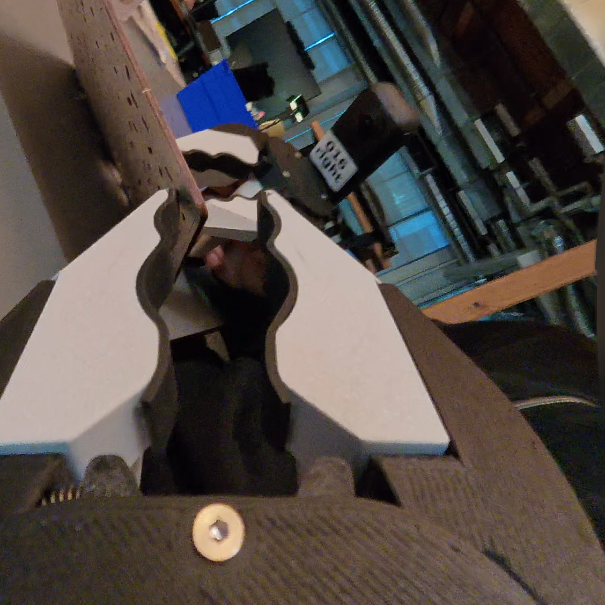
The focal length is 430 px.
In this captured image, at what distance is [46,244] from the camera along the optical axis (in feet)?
0.56

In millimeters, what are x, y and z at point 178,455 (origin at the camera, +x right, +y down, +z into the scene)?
(-72, 84, 251)

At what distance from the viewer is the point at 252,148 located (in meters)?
0.29

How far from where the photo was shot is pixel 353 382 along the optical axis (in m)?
0.08

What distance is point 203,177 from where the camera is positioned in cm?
28.0

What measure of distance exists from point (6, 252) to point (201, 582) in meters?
0.14

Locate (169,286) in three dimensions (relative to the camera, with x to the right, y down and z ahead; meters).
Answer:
(-0.035, -0.005, 0.109)

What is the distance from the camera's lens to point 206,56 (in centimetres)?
264.4

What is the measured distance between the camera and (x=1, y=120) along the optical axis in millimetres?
167

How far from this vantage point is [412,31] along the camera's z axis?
192.37 inches

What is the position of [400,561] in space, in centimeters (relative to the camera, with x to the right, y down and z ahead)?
(1.0, 2.8, 5.6)

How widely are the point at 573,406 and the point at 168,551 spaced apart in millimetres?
329

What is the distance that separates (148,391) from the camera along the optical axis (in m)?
0.07

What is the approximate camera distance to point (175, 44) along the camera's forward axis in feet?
8.43

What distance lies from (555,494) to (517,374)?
0.33 meters
